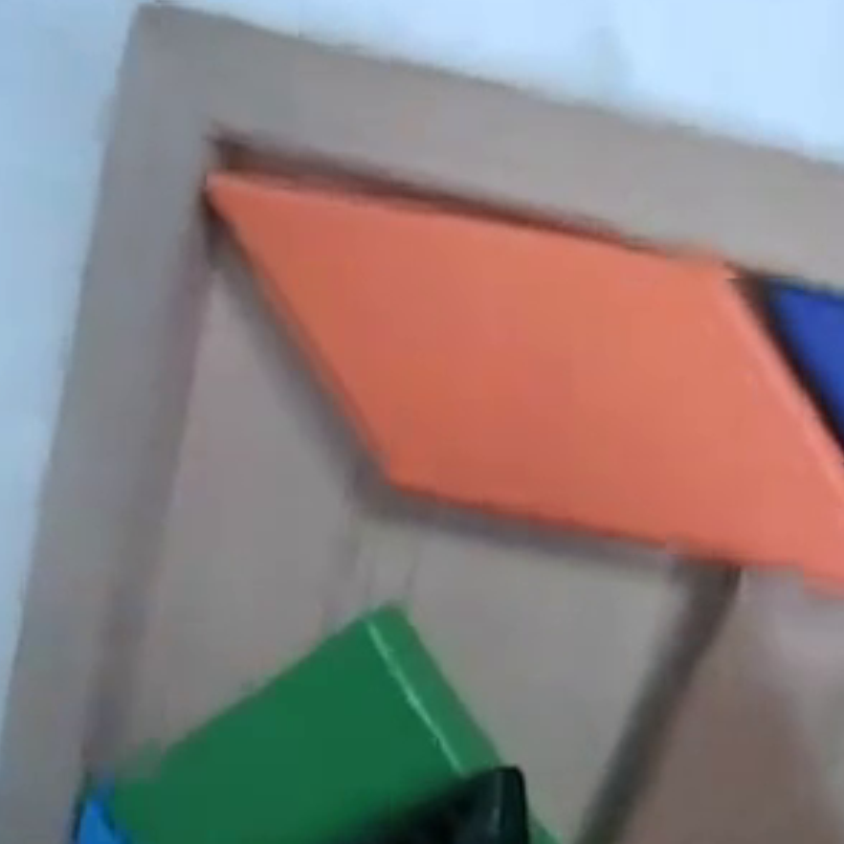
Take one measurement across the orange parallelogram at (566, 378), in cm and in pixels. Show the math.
Real span ≈ 2.6 cm
Edge pixels: (535, 519), (598, 236)
Apparent span = √((598 - 535)² + (519 - 236)²) = 290 px
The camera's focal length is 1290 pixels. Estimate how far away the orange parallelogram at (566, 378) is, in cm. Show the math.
Distance = focal length × real span / apparent span = 1290 × 2.6 / 290 = 11.6 cm
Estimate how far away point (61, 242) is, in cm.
12.9
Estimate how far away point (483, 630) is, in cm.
13.1
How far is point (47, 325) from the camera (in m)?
0.131
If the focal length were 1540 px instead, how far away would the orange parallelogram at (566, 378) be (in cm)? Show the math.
Distance = focal length × real span / apparent span = 1540 × 2.6 / 290 = 13.8 cm
